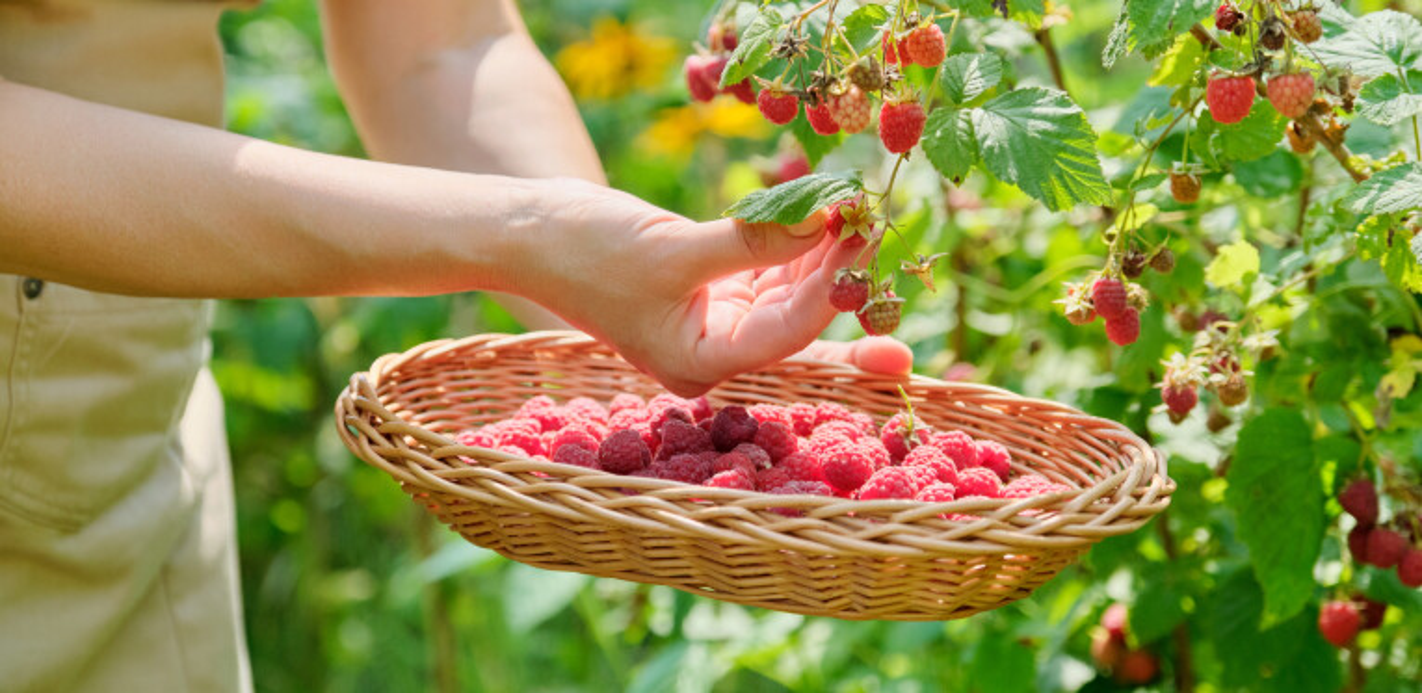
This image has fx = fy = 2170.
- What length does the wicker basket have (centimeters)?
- ~30.2 centimetres
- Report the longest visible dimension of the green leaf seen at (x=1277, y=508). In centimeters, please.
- ~8.9 centimetres
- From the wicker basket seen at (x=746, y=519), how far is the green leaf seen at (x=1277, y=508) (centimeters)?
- ~26.7 centimetres
